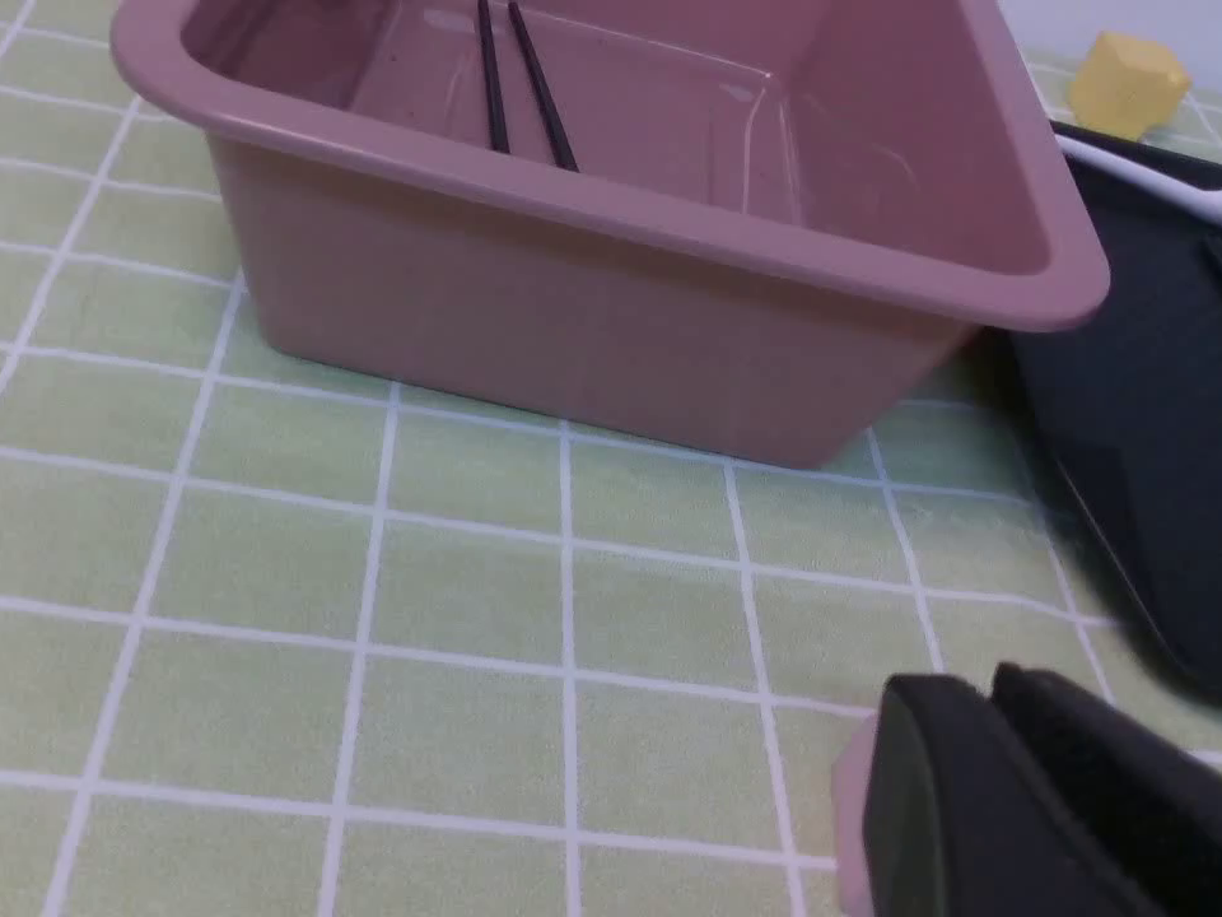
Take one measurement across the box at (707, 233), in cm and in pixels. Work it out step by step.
Real size: about 20.2 cm
Edges: (234, 233), (1094, 233)
Size in the image = 1094 - 234 = 860 px
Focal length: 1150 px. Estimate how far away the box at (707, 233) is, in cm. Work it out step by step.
Distance = focal length * real size / size in the image = 1150 * 20.2 / 860 = 27.0 cm
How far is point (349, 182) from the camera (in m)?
0.244
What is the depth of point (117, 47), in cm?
23.2
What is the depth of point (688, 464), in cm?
31.6
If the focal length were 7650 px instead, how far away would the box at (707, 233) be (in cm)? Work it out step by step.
Distance = focal length * real size / size in the image = 7650 * 20.2 / 860 = 179.7 cm
